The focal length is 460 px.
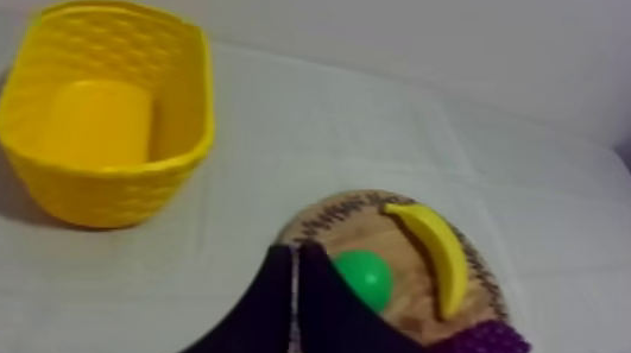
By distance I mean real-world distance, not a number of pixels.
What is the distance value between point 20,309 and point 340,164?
0.432 m

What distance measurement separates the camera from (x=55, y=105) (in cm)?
46.1

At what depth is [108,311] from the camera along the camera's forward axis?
1.207ft

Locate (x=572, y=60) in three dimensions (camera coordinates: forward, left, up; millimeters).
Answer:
(843, -547, 245)

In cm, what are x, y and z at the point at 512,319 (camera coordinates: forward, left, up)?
(55.4, -26.6, -18.9)

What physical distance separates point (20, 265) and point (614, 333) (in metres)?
0.839

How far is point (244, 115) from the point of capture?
607 mm

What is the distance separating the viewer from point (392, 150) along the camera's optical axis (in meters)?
0.690

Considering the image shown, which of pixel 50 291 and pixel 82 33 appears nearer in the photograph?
pixel 50 291

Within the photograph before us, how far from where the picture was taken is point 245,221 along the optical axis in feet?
1.638

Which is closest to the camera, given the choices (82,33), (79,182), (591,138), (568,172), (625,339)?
(79,182)

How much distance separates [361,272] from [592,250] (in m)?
0.573

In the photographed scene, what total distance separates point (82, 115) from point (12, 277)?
208 millimetres

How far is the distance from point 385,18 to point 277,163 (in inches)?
12.36

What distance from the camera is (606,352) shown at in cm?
58.1

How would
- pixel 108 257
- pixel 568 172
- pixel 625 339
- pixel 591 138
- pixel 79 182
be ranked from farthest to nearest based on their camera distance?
1. pixel 591 138
2. pixel 568 172
3. pixel 625 339
4. pixel 108 257
5. pixel 79 182

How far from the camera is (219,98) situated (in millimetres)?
610

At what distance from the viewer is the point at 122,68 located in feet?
1.683

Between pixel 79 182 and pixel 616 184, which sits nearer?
pixel 79 182

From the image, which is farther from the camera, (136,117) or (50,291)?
(136,117)

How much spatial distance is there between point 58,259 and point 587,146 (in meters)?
1.202

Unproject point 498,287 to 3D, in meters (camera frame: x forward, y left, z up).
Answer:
(0.577, -0.250, -0.149)

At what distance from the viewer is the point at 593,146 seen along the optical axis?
1.094 m
